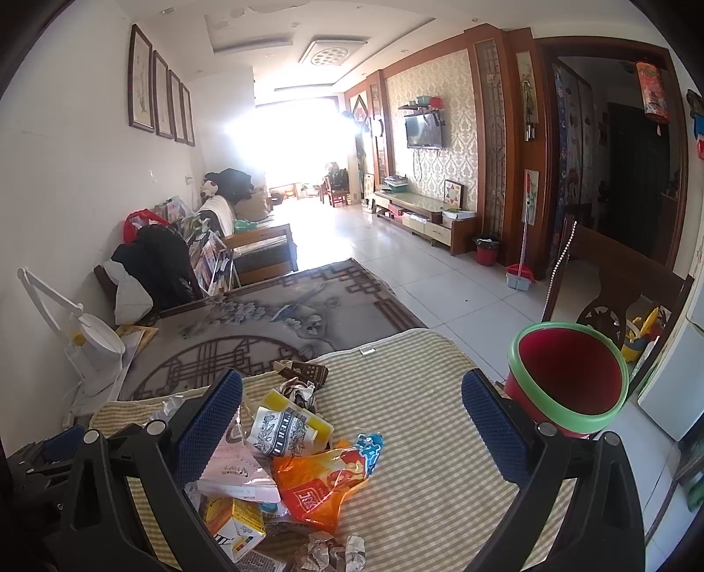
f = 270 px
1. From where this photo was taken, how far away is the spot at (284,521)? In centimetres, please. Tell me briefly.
It's about 21 cm away.
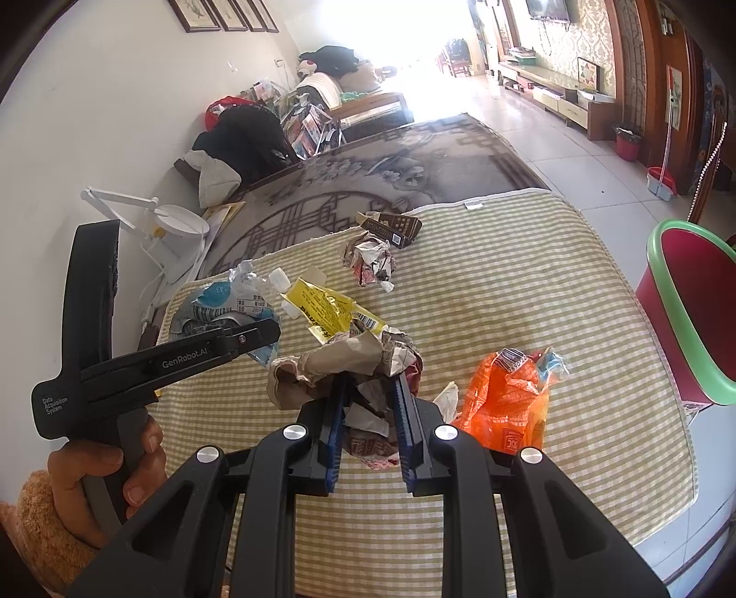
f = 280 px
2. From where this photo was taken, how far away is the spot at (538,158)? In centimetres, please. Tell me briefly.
It's about 152 cm away.
